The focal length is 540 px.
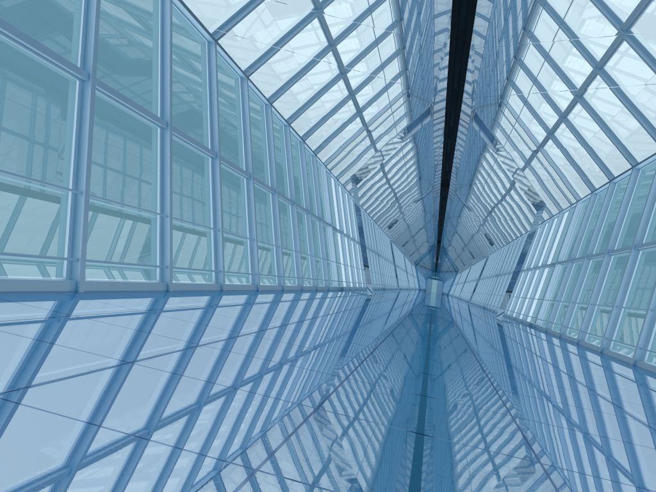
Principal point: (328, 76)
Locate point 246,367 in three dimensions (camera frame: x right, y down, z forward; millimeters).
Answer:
(-487, 1733, 3236)

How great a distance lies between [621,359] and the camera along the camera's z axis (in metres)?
9.98

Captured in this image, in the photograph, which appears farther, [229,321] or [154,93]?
[154,93]

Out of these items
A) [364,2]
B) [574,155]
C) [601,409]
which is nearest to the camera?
[601,409]

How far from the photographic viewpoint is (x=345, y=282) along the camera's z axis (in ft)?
67.4

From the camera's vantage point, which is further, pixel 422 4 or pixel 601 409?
pixel 422 4

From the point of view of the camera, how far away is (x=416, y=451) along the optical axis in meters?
2.20

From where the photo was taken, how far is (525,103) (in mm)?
9063

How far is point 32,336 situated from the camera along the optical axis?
9.92 feet

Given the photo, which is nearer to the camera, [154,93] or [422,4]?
[422,4]

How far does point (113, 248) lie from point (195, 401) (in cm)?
3565

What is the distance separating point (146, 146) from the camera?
36.9 meters

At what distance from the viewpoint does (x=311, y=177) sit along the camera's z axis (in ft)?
113

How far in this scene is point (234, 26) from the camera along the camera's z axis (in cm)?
951

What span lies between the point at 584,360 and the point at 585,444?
645cm

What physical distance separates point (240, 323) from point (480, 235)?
28.9m

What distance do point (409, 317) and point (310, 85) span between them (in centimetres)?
518

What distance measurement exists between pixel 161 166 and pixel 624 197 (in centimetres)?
1188

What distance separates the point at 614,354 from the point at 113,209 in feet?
105

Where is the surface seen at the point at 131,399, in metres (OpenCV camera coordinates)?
(-0.80, 1.31, 2.20)

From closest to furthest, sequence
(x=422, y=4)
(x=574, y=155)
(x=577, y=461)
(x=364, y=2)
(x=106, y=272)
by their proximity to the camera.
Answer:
(x=577, y=461) → (x=422, y=4) → (x=364, y=2) → (x=574, y=155) → (x=106, y=272)

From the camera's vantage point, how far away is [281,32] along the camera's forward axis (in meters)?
8.87

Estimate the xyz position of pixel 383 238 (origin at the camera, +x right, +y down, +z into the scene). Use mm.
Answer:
(4007, 11690, 39224)
